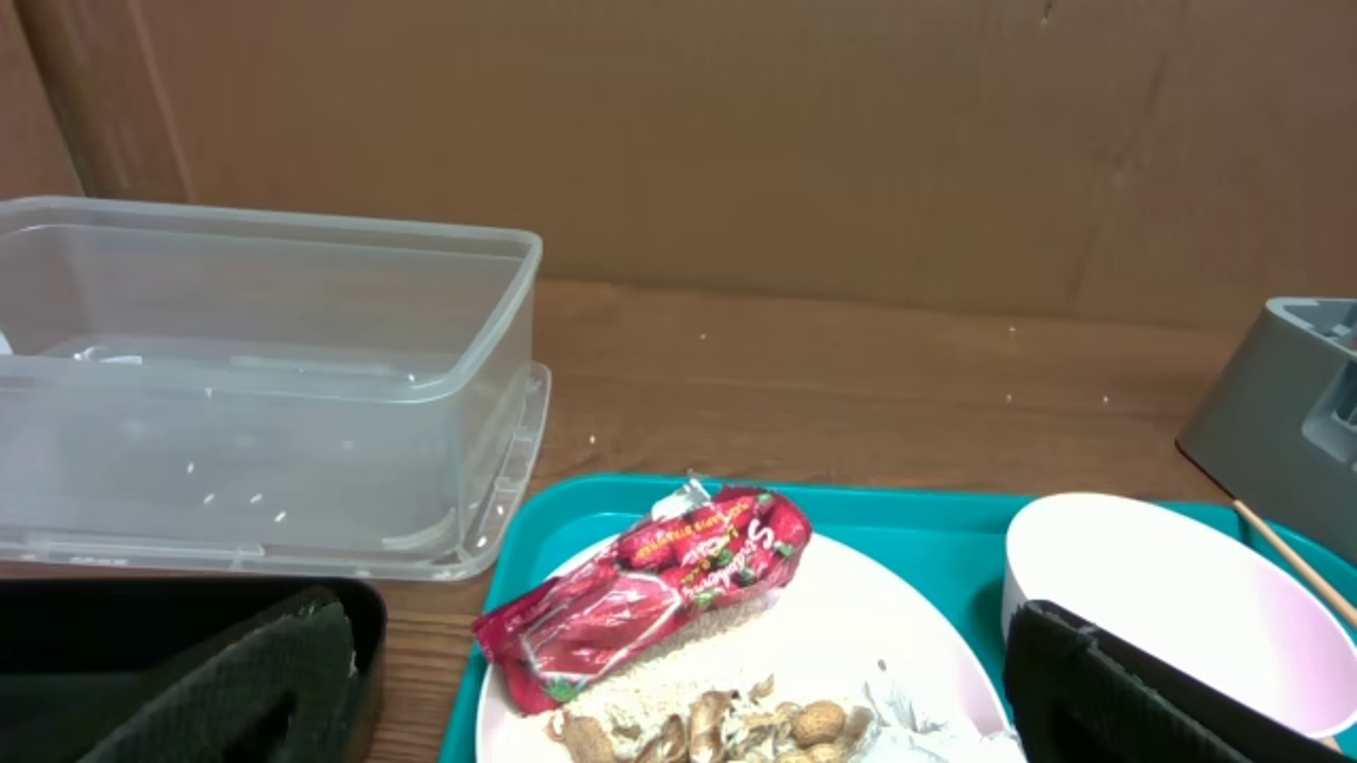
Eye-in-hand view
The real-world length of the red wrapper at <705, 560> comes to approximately 13.4cm.
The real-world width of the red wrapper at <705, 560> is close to 4.4cm.
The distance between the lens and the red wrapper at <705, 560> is 28.1cm.
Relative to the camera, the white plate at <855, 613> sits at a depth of 29.5cm.
